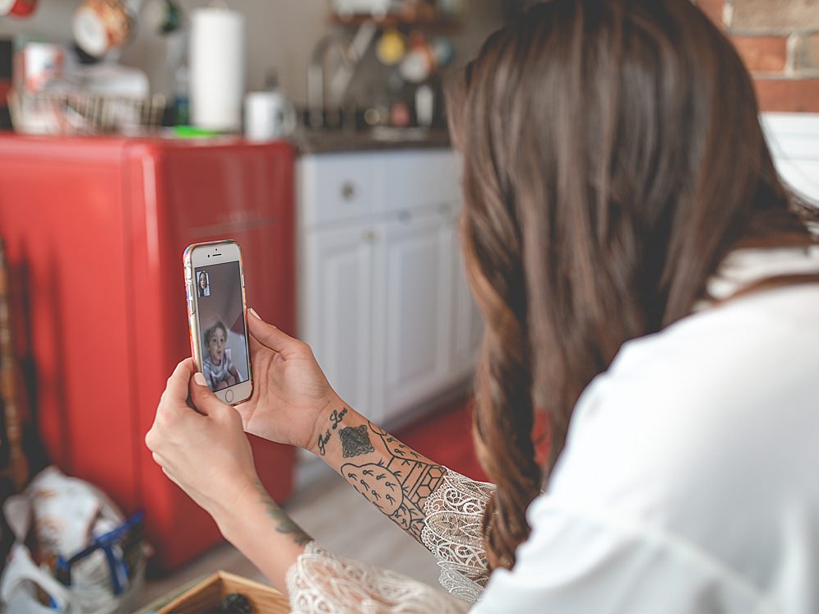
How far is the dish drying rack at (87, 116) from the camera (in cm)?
177.1
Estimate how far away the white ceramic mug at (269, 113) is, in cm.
202.0
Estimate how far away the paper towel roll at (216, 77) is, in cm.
207.4
